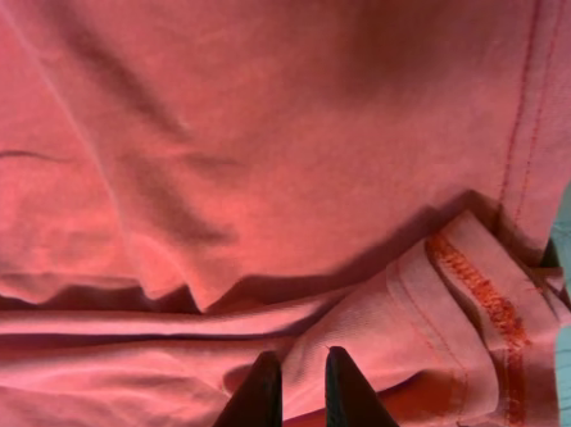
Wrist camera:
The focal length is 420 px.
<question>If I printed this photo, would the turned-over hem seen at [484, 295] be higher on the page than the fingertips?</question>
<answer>yes</answer>
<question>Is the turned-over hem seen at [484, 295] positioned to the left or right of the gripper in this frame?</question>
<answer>right</answer>
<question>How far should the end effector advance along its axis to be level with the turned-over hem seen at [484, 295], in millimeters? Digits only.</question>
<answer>50</answer>
